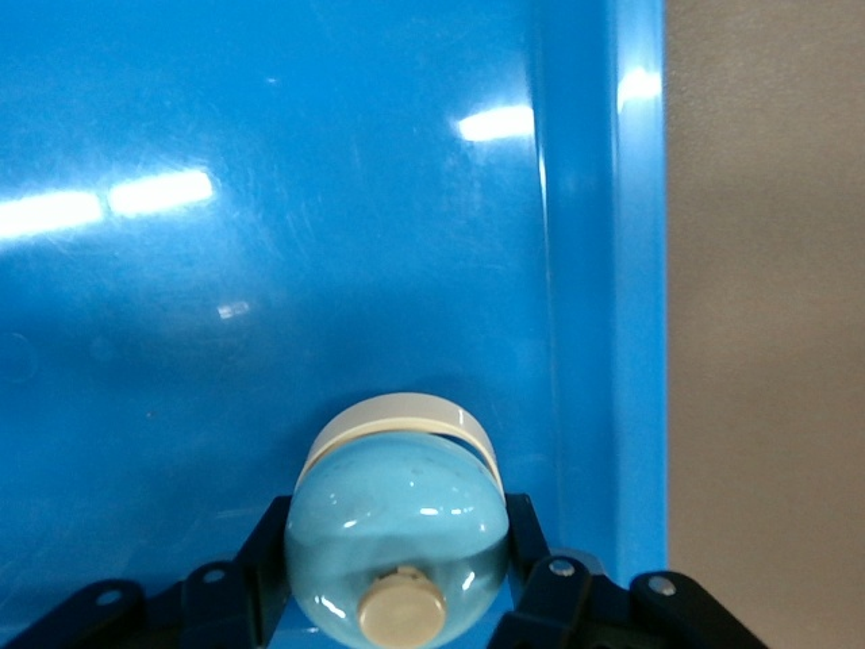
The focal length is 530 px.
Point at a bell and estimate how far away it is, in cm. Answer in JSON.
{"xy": [395, 538], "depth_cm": 11.4}
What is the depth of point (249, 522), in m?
0.179
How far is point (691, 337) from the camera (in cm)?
16.9
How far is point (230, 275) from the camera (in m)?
0.161
